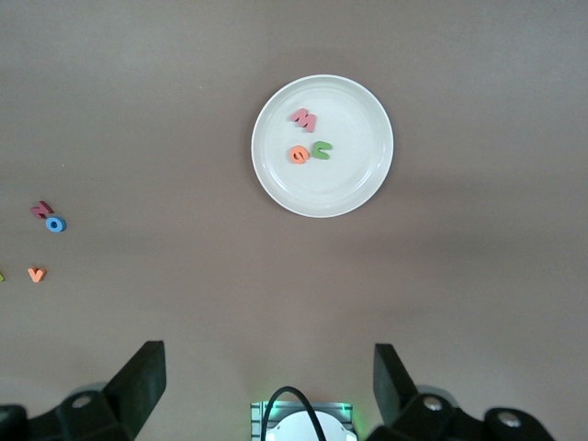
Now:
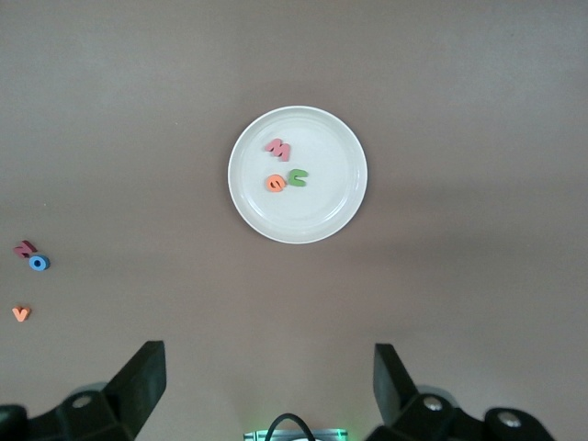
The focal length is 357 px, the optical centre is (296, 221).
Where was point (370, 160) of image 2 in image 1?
[396, 135]
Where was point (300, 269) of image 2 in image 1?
[318, 243]
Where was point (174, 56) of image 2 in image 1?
[201, 16]
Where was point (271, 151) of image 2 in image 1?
[296, 121]
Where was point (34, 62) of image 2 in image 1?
[56, 14]
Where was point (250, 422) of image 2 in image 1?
[257, 391]
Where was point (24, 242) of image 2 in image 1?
[41, 202]
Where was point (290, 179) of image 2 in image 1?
[314, 151]
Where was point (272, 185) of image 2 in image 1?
[295, 156]
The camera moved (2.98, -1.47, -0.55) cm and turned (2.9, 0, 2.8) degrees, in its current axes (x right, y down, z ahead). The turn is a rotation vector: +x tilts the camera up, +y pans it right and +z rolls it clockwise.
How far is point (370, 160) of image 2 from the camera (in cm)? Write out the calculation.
Same point in image 1: (396, 135)
Lens distortion: small
Corrected for the turn = (396, 135) rotated by (-2.9, 0, -2.8) degrees = (391, 149)
Disparity in x = 391 − 370 = 21 px
Pixels from centre = 391 − 296 = 95 px
Depth = (focal length × move right − pixels from centre × move ahead) / disparity = (357 × 2.98 − 95 × (-0.55)) / 21 = (1063.86 − (-52.25)) / 21 = 1116.11 / 21 = 53.1 cm
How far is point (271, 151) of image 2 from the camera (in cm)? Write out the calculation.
Same point in image 1: (296, 121)
Lens distortion: small
Corrected for the turn = (296, 121) rotated by (-2.9, 0, -2.8) degrees = (292, 140)
Disparity in x = 292 − 271 = 21 px
Pixels from centre = 292 − 296 = -4 px
Depth = (focal length × move right − pixels from centre × move ahead) / disparity = (357 × 2.98 − (-4) × (-0.55)) / 21 = (1063.86 − 2.2) / 21 = 1061.66 / 21 = 50.6 cm
